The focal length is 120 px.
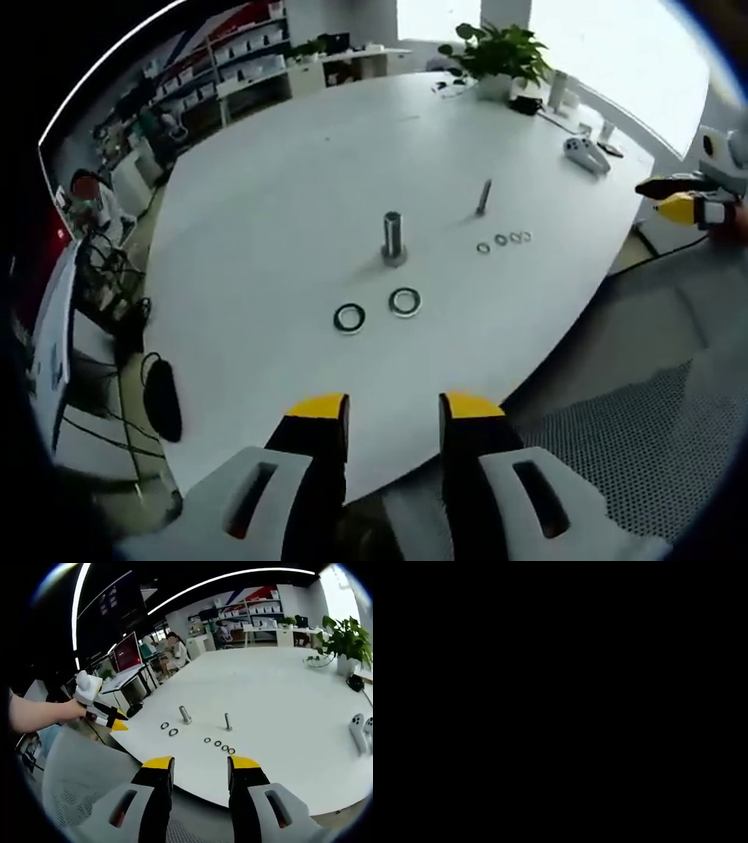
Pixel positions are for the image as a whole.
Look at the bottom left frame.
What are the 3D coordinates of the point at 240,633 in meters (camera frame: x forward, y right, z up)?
(4.276, 1.876, 2.890)

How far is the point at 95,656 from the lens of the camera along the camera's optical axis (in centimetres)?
383.3

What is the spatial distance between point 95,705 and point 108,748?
16.4 cm

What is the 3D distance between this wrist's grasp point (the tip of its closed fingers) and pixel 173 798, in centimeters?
19.7

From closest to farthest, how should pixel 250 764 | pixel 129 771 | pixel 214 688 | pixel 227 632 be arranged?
1. pixel 250 764
2. pixel 129 771
3. pixel 214 688
4. pixel 227 632

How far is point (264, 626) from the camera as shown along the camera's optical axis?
2.263 meters

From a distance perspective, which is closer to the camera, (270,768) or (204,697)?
(270,768)

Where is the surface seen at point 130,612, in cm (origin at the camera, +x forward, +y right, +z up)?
(303.2, -233.6, 323.9)

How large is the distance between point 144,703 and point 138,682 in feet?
5.973

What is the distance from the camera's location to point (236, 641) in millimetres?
4445

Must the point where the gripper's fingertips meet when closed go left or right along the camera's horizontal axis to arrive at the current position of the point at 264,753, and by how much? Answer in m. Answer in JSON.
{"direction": "right", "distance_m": 0.153}

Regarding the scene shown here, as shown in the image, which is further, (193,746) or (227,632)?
(227,632)

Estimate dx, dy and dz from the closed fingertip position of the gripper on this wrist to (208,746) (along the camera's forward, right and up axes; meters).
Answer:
(0.192, 0.023, -0.062)

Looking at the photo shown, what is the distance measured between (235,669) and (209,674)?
156mm

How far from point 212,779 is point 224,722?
7.16 inches

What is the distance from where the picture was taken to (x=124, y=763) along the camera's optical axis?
0.333 metres

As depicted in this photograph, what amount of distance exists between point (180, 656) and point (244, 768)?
2496mm

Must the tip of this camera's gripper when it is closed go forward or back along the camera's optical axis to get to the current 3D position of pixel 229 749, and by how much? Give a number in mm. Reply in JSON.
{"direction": "forward", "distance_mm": 161}

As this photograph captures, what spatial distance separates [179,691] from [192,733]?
333 millimetres

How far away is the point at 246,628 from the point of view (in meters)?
2.266

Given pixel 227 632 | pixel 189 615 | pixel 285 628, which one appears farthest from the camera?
pixel 189 615

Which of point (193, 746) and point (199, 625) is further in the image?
point (199, 625)

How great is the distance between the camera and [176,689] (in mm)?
690

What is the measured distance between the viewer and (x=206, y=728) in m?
0.376

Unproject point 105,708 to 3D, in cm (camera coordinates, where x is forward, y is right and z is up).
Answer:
(28.7, -26.3, -1.8)

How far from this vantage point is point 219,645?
3905mm

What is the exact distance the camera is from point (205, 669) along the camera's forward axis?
31.82 inches
